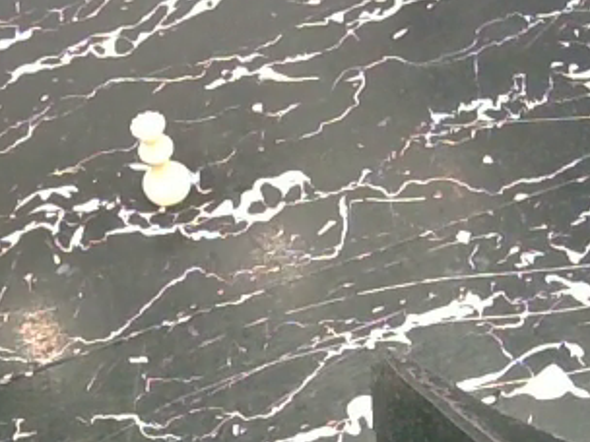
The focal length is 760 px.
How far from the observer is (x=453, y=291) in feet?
1.196

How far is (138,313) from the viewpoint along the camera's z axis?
367 millimetres

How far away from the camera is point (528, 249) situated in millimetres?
376

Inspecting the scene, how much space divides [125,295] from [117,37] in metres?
0.191

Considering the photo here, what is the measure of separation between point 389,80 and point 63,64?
20.0 cm

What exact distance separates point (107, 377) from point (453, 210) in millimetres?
187

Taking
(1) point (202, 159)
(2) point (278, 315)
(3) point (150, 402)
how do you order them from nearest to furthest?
(3) point (150, 402) → (2) point (278, 315) → (1) point (202, 159)

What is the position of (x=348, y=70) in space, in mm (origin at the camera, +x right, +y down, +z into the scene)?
(29, -85, 449)

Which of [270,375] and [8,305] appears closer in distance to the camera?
[270,375]

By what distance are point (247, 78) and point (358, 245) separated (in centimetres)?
13.1

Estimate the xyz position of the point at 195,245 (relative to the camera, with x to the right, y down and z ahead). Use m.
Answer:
(-0.051, 0.012, 0.388)

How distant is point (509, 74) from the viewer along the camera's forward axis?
1.440 ft

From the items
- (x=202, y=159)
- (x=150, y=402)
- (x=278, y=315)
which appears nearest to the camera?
(x=150, y=402)

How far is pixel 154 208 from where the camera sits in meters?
0.403

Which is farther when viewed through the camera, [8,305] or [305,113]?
[305,113]

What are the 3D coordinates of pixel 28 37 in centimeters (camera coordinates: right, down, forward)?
(-17.6, -12.2, 49.0)

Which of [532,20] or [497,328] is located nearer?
[497,328]

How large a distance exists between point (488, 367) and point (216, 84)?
0.222 metres

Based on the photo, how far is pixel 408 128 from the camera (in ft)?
1.384

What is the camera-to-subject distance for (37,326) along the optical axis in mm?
366

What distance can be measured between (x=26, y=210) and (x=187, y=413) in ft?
0.509

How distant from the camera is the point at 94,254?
15.30 inches

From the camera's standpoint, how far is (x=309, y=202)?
1.308 feet
